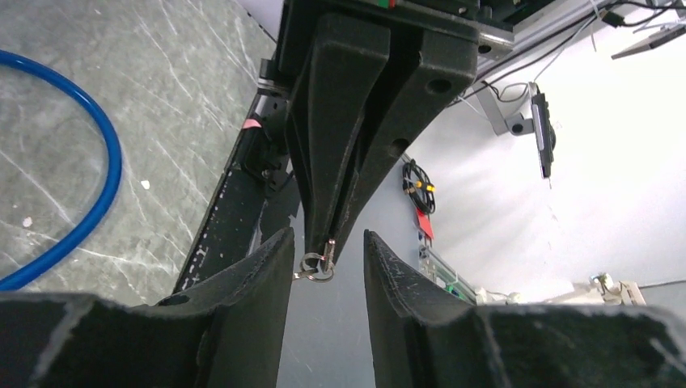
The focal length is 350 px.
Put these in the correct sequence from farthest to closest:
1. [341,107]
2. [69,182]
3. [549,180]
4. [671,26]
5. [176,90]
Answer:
[671,26] → [549,180] → [176,90] → [69,182] → [341,107]

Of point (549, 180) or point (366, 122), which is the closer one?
point (366, 122)

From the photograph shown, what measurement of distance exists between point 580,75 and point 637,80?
0.457 feet

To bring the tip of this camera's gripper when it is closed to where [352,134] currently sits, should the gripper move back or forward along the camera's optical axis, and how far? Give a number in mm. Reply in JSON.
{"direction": "back", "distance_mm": 19}

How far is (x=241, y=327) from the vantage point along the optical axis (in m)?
0.074

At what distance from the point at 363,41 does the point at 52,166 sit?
0.341m

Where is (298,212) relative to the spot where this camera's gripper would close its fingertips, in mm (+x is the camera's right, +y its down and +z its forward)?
(-62, 9, 394)

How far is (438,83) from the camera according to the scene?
0.114 metres

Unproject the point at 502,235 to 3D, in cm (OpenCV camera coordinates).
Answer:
(72.2, 17.7, 156.2)

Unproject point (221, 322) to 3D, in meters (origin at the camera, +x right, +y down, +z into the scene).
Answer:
(-0.022, 0.023, 0.062)

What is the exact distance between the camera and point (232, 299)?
0.251ft

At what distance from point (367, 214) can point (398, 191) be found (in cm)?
18.6

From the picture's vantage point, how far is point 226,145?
484mm

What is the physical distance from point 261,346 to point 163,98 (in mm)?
425

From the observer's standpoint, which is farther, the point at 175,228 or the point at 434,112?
the point at 175,228

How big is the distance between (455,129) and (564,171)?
0.451 m

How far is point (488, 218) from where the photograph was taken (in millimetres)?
1467

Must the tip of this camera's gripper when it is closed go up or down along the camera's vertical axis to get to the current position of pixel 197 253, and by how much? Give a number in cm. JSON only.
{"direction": "down", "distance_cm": 4.7}

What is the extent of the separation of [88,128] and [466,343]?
0.417m

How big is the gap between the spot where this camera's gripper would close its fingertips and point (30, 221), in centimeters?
28.4

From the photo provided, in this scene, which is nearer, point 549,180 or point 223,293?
point 223,293

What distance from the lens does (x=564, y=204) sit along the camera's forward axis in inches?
53.61

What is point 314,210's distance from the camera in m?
0.157

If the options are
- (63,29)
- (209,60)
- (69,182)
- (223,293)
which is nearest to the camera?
(223,293)

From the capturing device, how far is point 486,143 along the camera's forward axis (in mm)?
1127

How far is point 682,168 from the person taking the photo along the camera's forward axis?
1.108 m

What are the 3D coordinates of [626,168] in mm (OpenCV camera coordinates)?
(940, -92, 1141)
